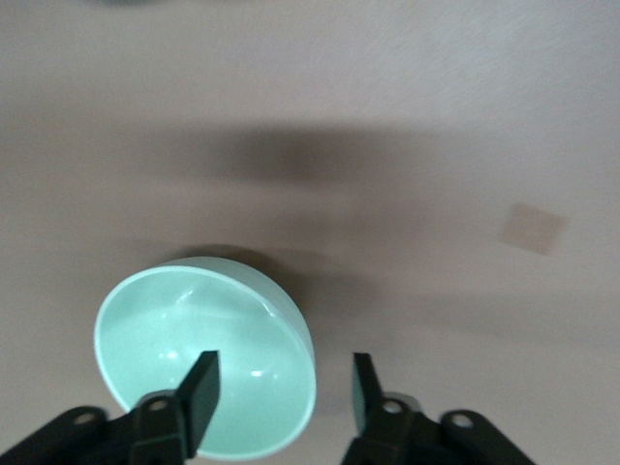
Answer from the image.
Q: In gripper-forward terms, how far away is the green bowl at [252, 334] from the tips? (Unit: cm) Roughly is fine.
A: 9 centimetres forward.
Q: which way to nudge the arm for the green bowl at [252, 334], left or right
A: Going by the photo, left.
